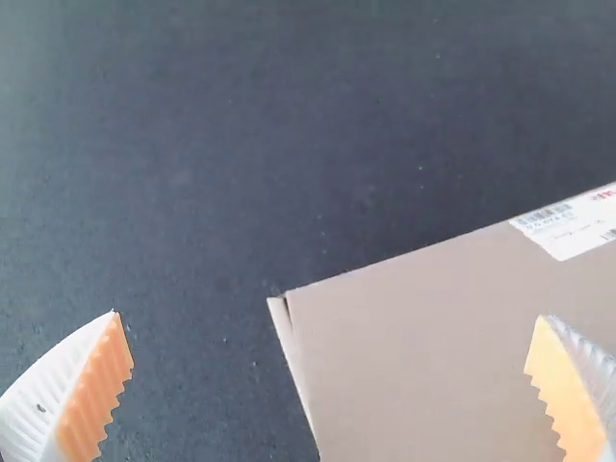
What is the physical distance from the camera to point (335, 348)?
7.03 inches

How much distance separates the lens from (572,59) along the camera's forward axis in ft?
1.180

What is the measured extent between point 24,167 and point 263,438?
0.286m

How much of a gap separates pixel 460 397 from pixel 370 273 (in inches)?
2.31

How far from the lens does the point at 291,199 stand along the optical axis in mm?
324

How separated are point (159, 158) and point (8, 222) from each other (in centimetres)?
13.9

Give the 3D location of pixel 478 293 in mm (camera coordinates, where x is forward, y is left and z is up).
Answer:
(185, -53, -19)

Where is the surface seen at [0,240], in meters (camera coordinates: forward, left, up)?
(0.334, 0.256, 0.000)

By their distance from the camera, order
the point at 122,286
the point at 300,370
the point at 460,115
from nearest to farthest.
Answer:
the point at 300,370 → the point at 122,286 → the point at 460,115

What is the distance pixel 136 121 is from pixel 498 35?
11.33 inches

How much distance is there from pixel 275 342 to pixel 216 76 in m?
0.208

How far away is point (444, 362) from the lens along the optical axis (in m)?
0.170

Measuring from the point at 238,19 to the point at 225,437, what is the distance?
324 mm

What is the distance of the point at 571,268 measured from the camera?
7.37 inches

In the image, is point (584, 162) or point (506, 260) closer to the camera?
point (506, 260)

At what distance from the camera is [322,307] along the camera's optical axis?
0.189 metres

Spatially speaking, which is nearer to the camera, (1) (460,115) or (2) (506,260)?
(2) (506,260)

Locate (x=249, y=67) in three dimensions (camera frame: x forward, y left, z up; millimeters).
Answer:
(377, 62, 130)

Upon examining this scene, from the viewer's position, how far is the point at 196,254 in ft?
1.029

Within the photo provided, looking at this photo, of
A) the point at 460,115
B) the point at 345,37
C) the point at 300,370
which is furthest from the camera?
the point at 345,37

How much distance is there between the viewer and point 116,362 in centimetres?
11.9

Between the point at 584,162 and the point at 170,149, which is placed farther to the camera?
the point at 170,149

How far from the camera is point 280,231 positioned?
0.315 meters
